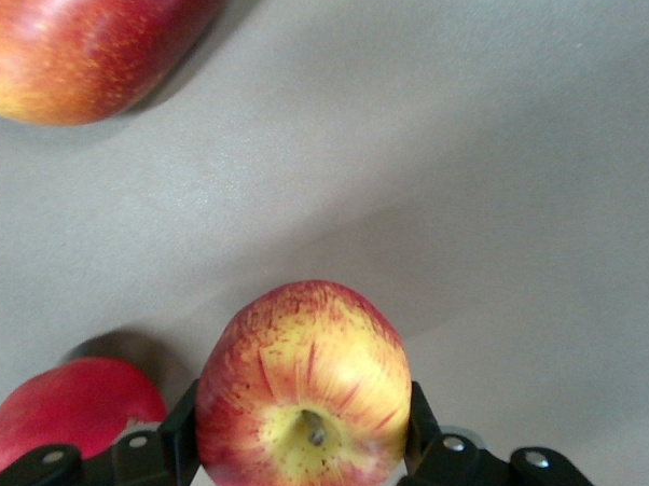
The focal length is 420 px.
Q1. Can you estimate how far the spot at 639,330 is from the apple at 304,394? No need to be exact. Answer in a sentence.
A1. The Euclidean distance from the apple at 304,394 to the spot at 639,330 measures 20 centimeters.

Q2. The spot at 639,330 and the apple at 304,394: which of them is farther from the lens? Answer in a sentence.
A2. Checking the spot at 639,330 against the apple at 304,394, the farther from the camera turns out to be the spot at 639,330.

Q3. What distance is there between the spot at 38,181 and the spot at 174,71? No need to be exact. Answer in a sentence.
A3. distance from the spot at 38,181 to the spot at 174,71 is roughly 8 centimeters

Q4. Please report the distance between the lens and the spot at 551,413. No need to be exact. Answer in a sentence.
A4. The picture puts the spot at 551,413 at a depth of 23 centimeters.

